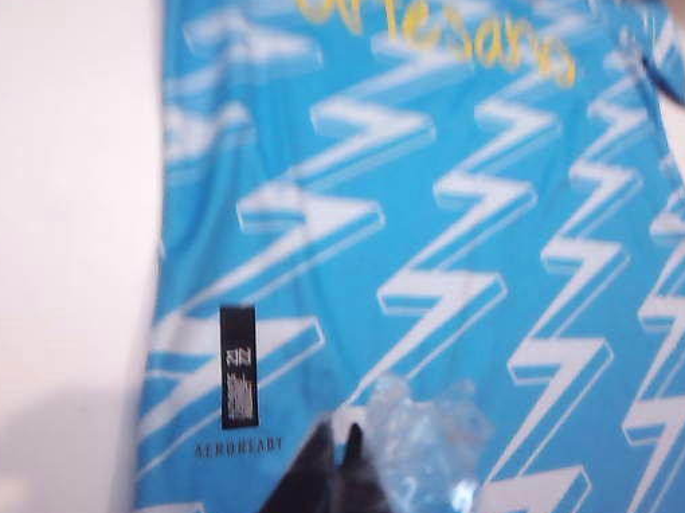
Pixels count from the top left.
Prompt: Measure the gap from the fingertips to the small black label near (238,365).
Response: 0.194 m

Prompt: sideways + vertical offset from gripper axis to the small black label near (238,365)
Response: 0.065 m left, 0.119 m down

